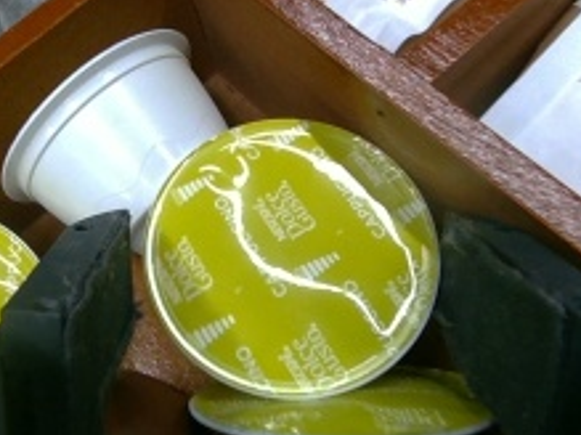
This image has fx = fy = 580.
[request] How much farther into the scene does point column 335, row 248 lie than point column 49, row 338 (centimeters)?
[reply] 4.0
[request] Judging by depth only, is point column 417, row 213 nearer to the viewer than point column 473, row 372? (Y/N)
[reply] N
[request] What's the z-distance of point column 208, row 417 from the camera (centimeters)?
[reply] 8.8
